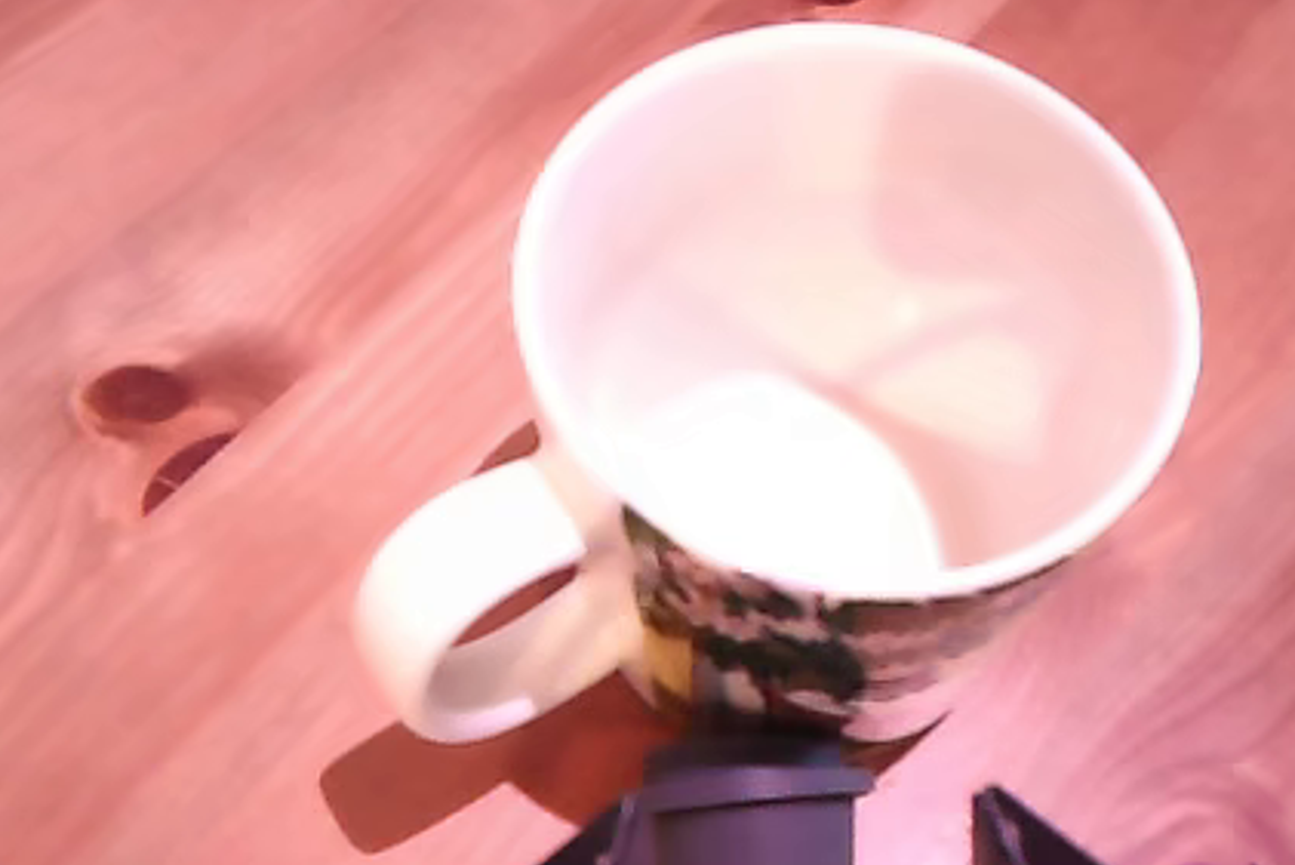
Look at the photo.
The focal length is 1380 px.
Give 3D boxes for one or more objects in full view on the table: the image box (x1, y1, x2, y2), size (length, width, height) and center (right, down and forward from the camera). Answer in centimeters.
1. white mug: [357, 22, 1200, 748]; [9.6, 8.2, 7.9]; [1.6, 0.4, 19.9] cm

